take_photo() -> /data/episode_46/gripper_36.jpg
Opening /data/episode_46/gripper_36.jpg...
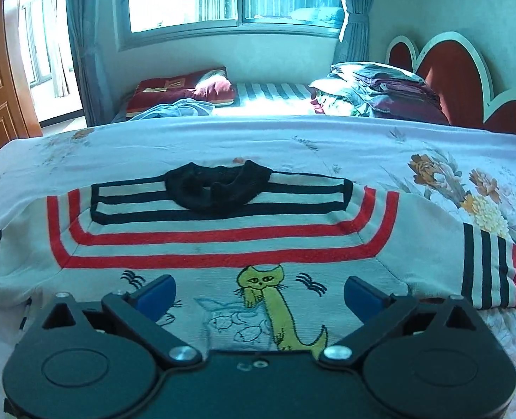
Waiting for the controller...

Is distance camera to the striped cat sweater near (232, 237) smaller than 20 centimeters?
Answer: no
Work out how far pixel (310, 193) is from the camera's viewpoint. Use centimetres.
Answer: ~36.8 centimeters
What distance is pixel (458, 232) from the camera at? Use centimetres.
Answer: ~31.2 centimeters
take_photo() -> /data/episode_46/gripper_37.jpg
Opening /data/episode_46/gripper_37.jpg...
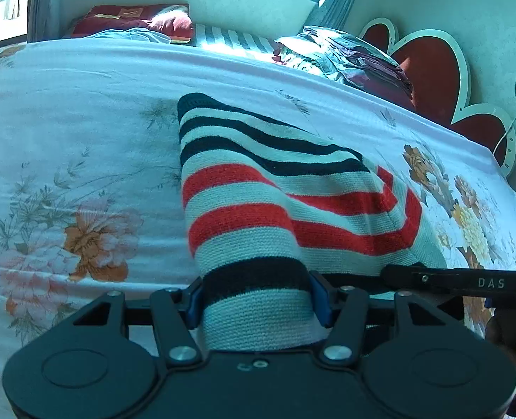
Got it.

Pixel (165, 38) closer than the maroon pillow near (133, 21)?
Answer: yes
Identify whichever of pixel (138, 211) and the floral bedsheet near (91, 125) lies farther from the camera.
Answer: the floral bedsheet near (91, 125)
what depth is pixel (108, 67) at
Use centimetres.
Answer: ~27.7 centimeters
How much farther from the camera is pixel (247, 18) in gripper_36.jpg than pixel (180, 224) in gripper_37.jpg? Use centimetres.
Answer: 134.3 centimeters
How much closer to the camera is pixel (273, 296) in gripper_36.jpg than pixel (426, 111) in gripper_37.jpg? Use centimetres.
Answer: 89.2 centimeters
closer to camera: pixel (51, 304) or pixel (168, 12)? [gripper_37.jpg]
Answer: pixel (51, 304)
